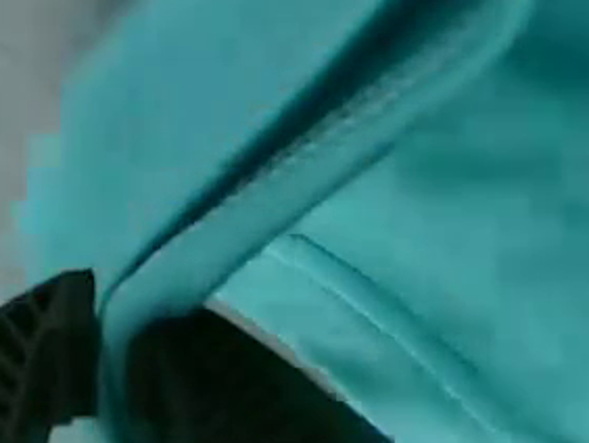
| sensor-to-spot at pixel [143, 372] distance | 12.1 centimetres. |
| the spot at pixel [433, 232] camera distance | 21.9 centimetres. |
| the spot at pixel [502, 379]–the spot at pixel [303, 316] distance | 4.5 centimetres. |
